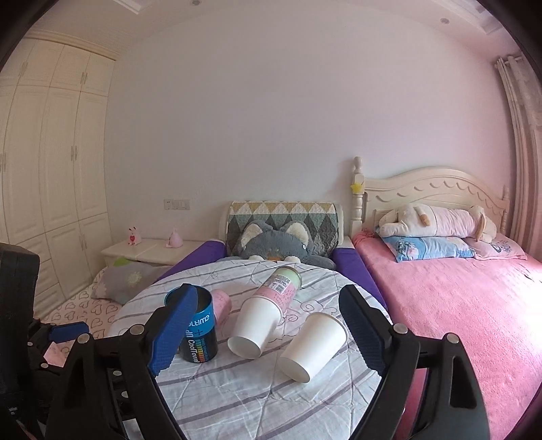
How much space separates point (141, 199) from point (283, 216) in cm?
123.6

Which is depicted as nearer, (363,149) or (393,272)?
(393,272)

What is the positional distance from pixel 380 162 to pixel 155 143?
5.550 ft

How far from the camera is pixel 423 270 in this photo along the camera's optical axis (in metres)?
0.763

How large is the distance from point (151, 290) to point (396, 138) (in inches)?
61.18

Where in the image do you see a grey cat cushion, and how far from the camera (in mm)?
[274, 244], 1077 mm

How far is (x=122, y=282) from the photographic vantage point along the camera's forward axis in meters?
1.016

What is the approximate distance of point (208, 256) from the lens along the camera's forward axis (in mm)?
1056

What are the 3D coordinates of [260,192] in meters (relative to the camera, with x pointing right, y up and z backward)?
(-0.043, 0.261, -1.373)

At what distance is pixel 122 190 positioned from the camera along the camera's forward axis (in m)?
1.572

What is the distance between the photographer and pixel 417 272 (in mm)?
754

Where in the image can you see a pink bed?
[457,305]

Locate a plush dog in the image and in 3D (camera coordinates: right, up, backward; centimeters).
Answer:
[437, 220], at (103.9, 7.1, -96.2)

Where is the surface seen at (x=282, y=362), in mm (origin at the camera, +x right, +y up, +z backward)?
(19, -167, -230)

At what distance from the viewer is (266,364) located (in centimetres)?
26.0

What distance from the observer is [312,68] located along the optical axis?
3.603ft

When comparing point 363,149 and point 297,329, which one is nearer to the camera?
point 297,329

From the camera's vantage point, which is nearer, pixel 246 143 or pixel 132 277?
pixel 132 277

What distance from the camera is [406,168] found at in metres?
1.154

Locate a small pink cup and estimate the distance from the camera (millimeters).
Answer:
(222, 305), 344 millimeters

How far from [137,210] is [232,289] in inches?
61.73

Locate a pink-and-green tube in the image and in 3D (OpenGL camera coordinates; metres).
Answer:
(279, 284), at (0.023, -0.096, -0.375)
